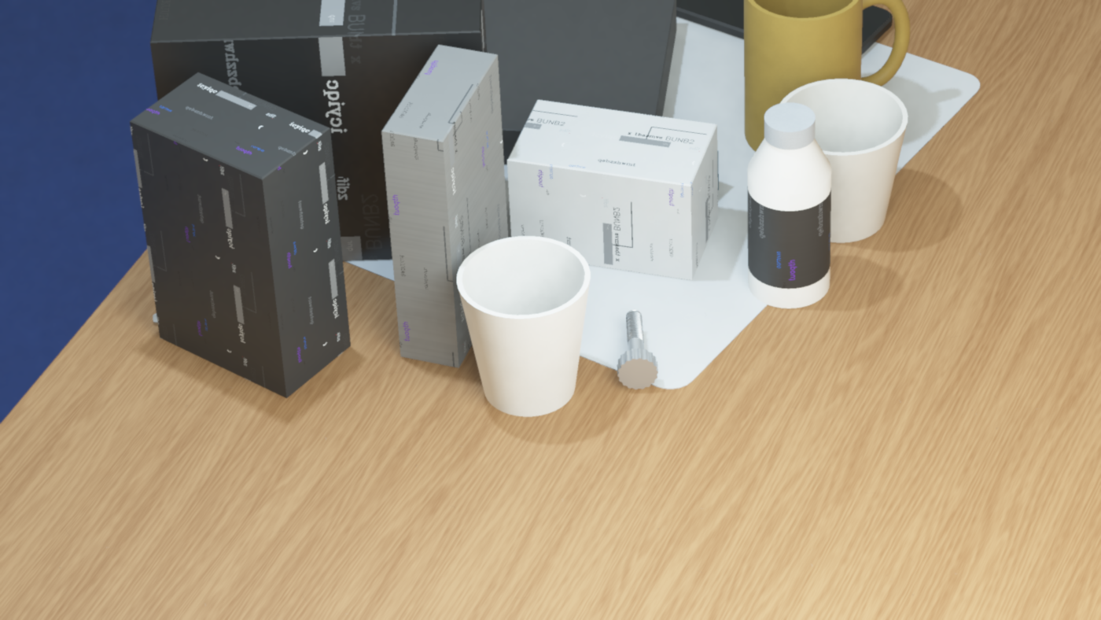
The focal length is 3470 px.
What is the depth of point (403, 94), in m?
2.08
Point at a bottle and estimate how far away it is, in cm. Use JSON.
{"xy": [789, 211], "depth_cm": 206.3}
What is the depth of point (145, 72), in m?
3.80
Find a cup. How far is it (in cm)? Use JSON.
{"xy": [525, 321], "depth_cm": 198.1}
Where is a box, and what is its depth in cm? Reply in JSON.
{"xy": [616, 186], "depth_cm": 210.4}
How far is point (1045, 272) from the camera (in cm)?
212.7
